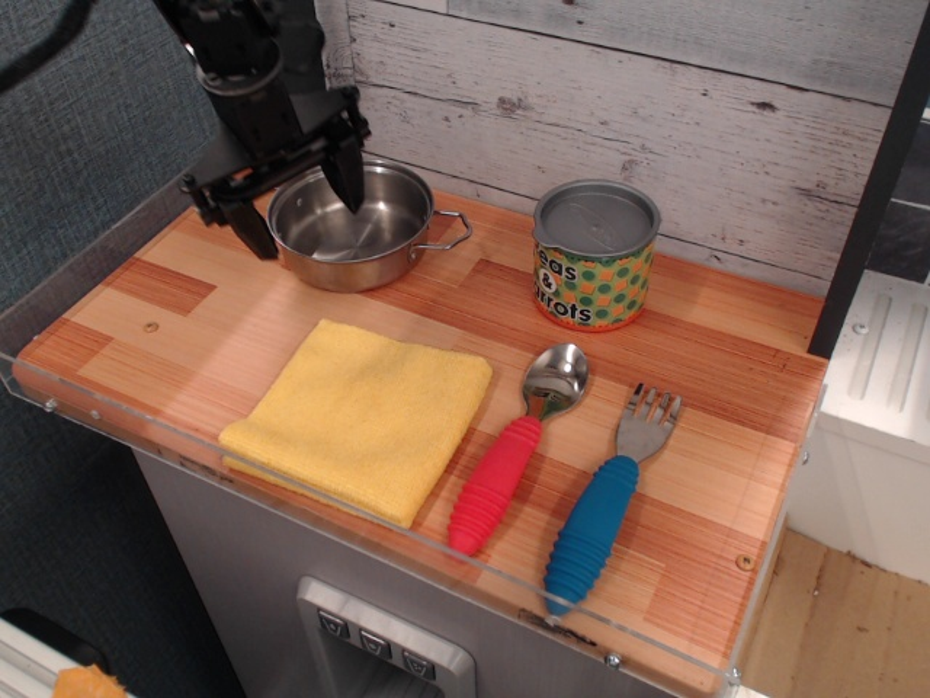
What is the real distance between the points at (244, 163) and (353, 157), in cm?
6.0
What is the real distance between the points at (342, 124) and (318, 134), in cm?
1.6
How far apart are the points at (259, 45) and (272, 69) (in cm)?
1.2
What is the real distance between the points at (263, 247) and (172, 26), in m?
0.126
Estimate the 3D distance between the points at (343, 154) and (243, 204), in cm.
5.8
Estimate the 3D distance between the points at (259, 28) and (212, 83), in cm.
3.3
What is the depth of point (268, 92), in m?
0.415
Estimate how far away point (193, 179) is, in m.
0.435
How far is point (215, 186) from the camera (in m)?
0.446
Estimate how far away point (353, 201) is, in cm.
49.1
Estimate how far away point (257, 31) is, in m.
0.394
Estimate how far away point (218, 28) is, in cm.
38.0
